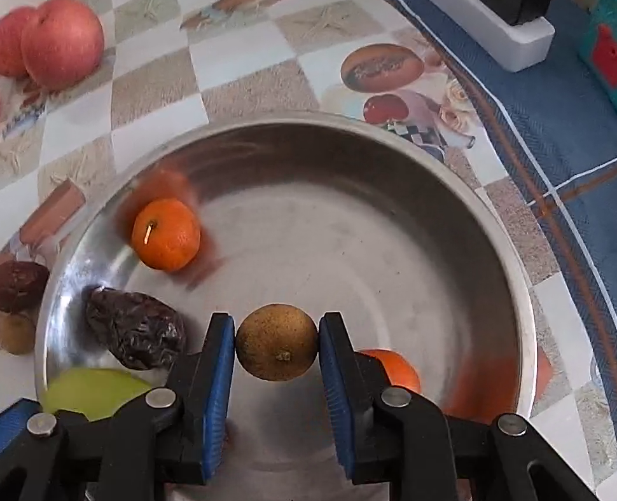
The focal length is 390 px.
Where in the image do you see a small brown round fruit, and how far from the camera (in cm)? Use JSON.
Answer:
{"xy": [277, 342], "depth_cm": 11.5}

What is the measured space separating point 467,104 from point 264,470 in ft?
0.718

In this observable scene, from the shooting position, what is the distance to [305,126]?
181 mm

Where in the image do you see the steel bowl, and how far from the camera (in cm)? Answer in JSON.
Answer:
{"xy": [401, 182], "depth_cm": 17.8}

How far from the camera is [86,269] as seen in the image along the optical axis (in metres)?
0.177

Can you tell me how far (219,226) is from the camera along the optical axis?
20.0 cm

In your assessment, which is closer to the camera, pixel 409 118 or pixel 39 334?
pixel 39 334

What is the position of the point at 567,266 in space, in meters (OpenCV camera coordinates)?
(0.135, 0.011, 0.171)

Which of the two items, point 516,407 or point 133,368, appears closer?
point 516,407

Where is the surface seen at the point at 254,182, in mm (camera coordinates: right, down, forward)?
(-28, -35, 200)

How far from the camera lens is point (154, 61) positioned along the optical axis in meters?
0.245

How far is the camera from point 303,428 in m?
0.166

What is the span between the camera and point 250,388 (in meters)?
0.174

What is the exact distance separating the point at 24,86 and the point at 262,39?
24.3cm

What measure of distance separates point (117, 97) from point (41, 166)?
7.4 centimetres

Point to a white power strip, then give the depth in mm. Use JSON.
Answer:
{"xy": [479, 11], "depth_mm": 210}

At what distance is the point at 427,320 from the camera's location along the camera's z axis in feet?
0.571

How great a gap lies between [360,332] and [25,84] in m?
0.365

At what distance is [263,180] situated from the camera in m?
0.199

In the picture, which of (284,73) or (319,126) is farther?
(284,73)
